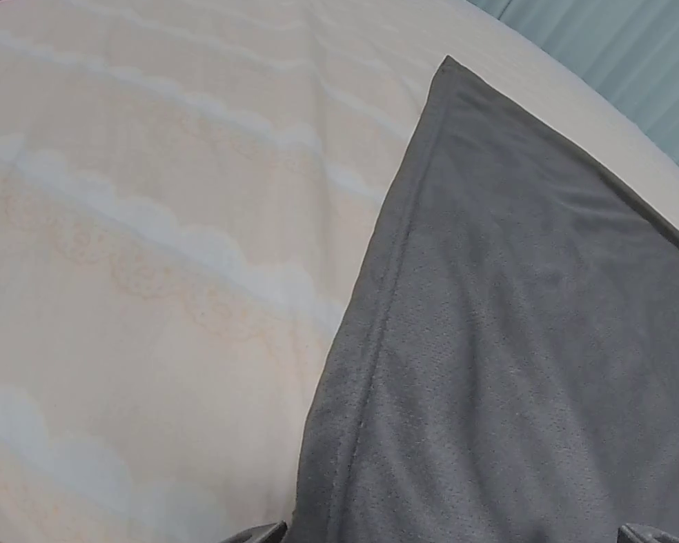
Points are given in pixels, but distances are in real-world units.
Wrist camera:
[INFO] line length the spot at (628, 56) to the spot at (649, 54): 3.6in
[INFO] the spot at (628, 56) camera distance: 41.8in
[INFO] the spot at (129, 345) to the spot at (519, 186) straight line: 9.2in
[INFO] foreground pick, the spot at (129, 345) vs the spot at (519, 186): the spot at (129, 345)
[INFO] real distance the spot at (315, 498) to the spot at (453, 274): 4.2in
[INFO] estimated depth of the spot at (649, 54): 39.8in
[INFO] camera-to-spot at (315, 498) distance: 3.4in
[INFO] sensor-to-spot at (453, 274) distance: 6.0in
